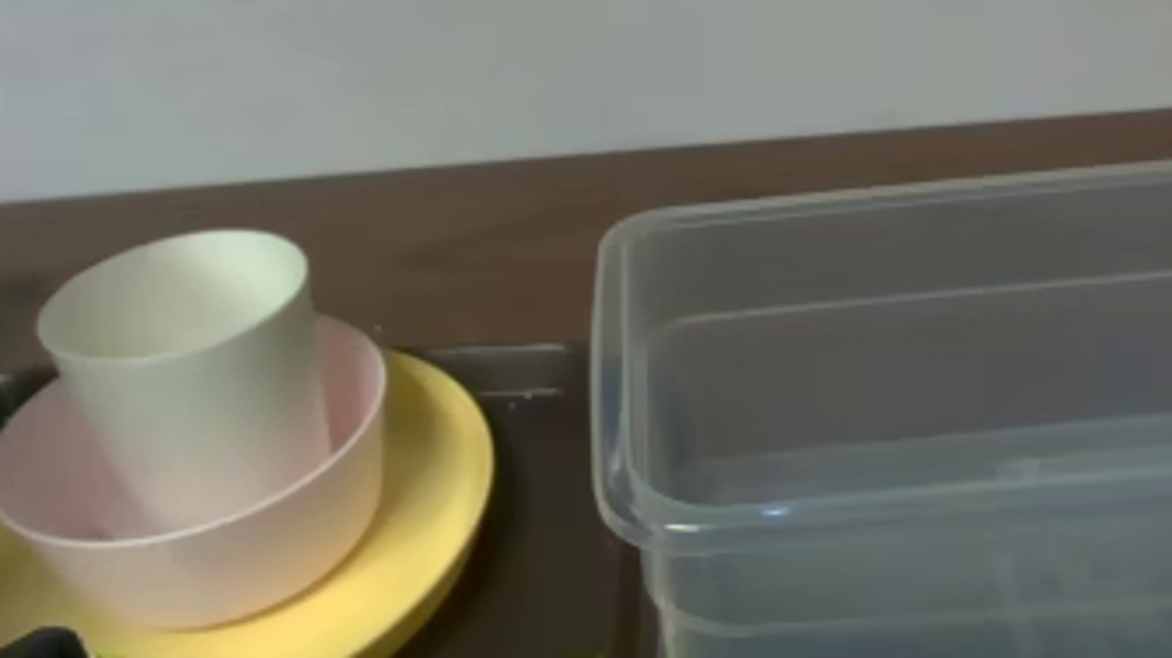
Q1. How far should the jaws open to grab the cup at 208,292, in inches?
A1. 2.7 inches

